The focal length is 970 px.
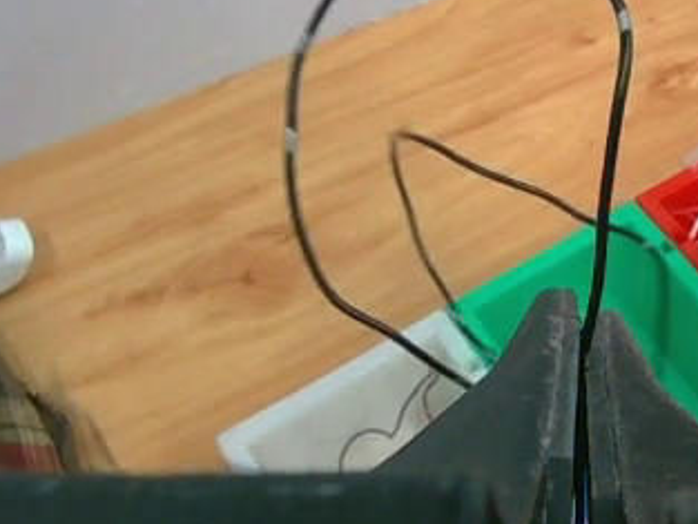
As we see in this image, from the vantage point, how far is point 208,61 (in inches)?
26.24

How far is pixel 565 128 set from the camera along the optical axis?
0.633m

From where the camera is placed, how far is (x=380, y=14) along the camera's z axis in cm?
69.6

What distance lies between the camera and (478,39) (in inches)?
26.88

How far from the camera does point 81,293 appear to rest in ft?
1.986

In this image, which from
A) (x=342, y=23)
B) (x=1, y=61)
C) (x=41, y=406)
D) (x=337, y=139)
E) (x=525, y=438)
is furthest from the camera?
(x=342, y=23)

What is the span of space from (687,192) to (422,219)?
169 mm

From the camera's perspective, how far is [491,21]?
2.266 feet

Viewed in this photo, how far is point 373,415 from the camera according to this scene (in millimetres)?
496

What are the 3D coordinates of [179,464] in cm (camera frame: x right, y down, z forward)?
(-8.1, 10.3, 53.1)

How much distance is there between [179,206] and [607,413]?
551 millimetres

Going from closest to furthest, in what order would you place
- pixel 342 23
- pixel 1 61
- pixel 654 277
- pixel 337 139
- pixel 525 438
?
1. pixel 525 438
2. pixel 654 277
3. pixel 1 61
4. pixel 337 139
5. pixel 342 23

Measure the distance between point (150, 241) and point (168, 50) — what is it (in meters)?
0.124

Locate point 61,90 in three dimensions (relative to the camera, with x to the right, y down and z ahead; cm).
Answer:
(-16.8, -10.5, 63.6)

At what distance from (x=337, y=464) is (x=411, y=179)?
0.200 metres

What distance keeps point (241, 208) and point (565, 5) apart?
0.278 m

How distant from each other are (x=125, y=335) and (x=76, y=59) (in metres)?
0.170

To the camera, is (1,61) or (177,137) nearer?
(1,61)

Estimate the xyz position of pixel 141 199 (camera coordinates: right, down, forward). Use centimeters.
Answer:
(-12.2, -3.9, 63.6)

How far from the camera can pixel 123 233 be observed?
2.051 feet

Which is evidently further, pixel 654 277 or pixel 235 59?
pixel 235 59

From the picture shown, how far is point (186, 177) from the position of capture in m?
0.643

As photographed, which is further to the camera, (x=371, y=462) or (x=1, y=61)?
(x=1, y=61)
